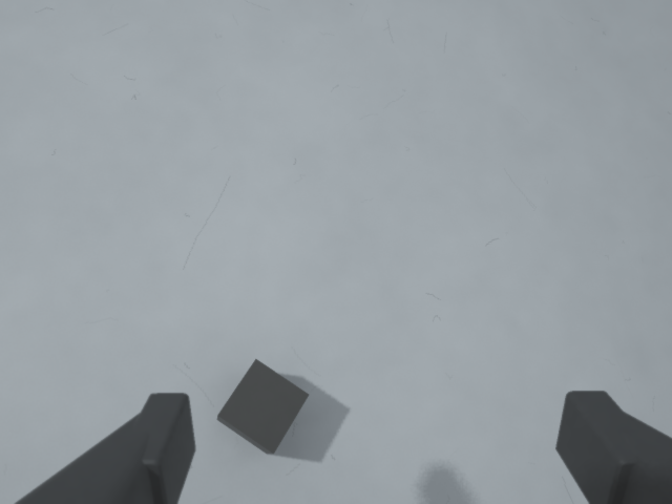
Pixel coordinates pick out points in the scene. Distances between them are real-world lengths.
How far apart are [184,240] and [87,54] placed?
12.7 cm

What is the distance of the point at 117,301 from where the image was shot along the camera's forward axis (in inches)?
8.67

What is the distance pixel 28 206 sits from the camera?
0.227m

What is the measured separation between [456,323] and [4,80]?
0.271 meters

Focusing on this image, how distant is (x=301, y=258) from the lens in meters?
0.250

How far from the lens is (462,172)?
0.296 metres

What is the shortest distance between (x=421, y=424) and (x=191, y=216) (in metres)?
0.152

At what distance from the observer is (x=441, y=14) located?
346 millimetres

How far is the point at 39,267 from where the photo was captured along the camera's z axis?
0.715 feet

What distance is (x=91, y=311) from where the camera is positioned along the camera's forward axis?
8.50 inches

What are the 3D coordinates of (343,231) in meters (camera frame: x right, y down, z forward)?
(0.004, -0.011, 0.262)

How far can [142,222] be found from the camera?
0.779 feet

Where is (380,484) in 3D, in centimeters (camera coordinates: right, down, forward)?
(2.0, 10.4, 21.7)

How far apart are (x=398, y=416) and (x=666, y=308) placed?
179mm
